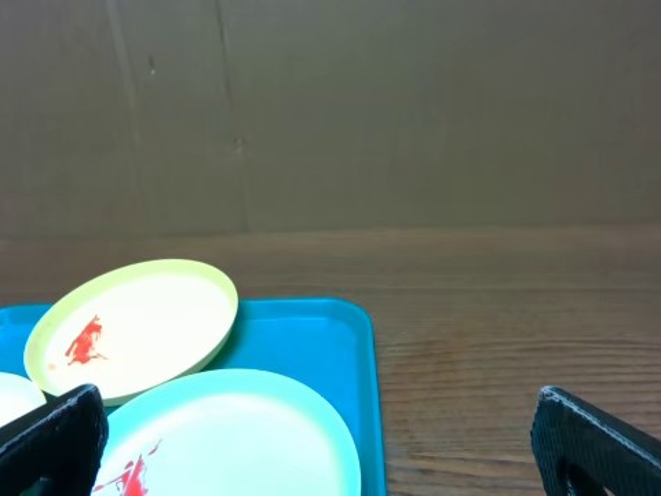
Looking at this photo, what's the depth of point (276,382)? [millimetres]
About 330 mm from the camera.

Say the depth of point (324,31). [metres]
About 0.538 m.

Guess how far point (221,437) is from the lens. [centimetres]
Close to 30.9 cm.

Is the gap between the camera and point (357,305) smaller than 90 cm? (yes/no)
Yes

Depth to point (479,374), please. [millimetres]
It's about 362 mm away.

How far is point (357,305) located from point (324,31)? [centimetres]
Somewhere around 33.2 cm.

